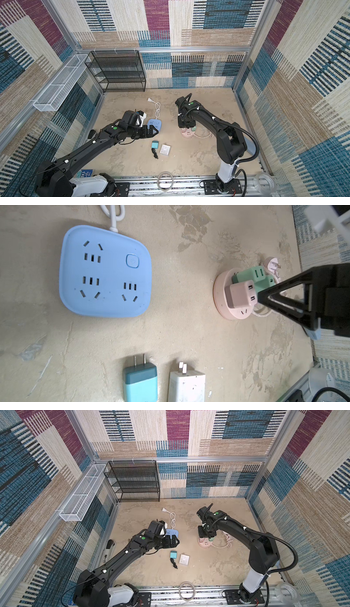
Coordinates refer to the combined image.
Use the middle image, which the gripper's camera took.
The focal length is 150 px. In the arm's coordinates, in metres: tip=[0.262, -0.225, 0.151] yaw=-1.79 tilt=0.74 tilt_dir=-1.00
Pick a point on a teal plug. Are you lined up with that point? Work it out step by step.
Teal plug: at (140, 387)
Going straight down, the gripper lands at: (135, 352)
Gap right in the picture ≈ 0.000 m
Gap up in the picture ≈ -0.037 m
Picture right, in the arm's axes = (cos(yaw), sin(yaw)) = (cos(-1.79), sin(-1.79)) = (-0.217, -0.976)
Picture up, in the arm's axes = (-sin(yaw), cos(yaw)) = (0.976, -0.217)
Move = gap right · picture right + gap up · picture up = 0.000 · (-0.217, -0.976) + (-0.037) · (0.976, -0.217) = (-0.036, 0.008) m
Target = tip + move = (0.262, -0.225) + (-0.036, 0.008) = (0.226, -0.217) m
Distance to move = √((-0.036)² + 0.008²) = 0.037 m
Lined up (within 0.02 m)? 0.037 ≥ 0.02, so no
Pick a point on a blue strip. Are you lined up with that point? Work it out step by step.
Blue strip: at (104, 271)
Going straight down, the gripper lands at: (135, 352)
Gap right in the picture ≈ -0.041 m
Gap up in the picture ≈ 0.093 m
Picture right, in the arm's axes = (cos(yaw), sin(yaw)) = (cos(-1.79), sin(-1.79)) = (-0.217, -0.976)
Picture up, in the arm's axes = (-sin(yaw), cos(yaw)) = (0.976, -0.217)
Move = gap right · picture right + gap up · picture up = -0.041 · (-0.217, -0.976) + 0.093 · (0.976, -0.217) = (0.100, 0.020) m
Target = tip + move = (0.262, -0.225) + (0.100, 0.020) = (0.362, -0.205) m
Distance to move = √(0.100² + 0.020²) = 0.102 m
Lined up (within 0.02 m)? 0.102 ≥ 0.02, so no
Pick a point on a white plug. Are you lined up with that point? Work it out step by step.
White plug: at (186, 394)
Going straight down, the gripper lands at: (135, 352)
Gap right in the picture ≈ 0.065 m
Gap up in the picture ≈ -0.060 m
Picture right, in the arm's axes = (cos(yaw), sin(yaw)) = (cos(-1.79), sin(-1.79)) = (-0.217, -0.976)
Picture up, in the arm's axes = (-sin(yaw), cos(yaw)) = (0.976, -0.217)
Move = gap right · picture right + gap up · picture up = 0.065 · (-0.217, -0.976) + (-0.060) · (0.976, -0.217) = (-0.073, -0.050) m
Target = tip + move = (0.262, -0.225) + (-0.073, -0.050) = (0.189, -0.275) m
Distance to move = √((-0.073)² + (-0.050)²) = 0.088 m
Lined up (within 0.02 m)? 0.088 ≥ 0.02, so no
